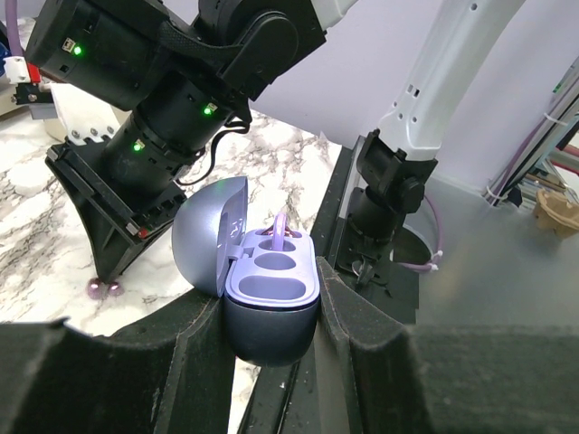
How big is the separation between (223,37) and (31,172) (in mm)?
336

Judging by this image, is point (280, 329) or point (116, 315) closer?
point (280, 329)

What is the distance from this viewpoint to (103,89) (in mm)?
213

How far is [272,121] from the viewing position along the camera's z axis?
0.703 metres

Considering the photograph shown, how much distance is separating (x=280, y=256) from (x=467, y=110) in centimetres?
66.2

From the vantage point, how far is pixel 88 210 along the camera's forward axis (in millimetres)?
296

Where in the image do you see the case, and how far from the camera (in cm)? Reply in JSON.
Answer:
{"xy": [272, 308], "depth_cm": 9.1}

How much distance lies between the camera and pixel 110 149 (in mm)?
271

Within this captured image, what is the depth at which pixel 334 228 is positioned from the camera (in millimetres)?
507

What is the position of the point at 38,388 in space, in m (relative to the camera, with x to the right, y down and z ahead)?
(-0.023, 0.015, 0.031)

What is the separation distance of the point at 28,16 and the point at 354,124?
0.727 meters

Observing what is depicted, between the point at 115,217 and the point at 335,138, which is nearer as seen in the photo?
the point at 115,217

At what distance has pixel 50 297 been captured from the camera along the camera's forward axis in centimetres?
31.2

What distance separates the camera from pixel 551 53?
1.876 feet

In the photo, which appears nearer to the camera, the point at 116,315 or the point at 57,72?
the point at 57,72

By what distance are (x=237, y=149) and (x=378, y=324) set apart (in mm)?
538

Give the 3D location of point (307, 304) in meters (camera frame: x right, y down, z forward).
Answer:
(0.004, 0.022, 0.094)

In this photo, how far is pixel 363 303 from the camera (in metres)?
0.092
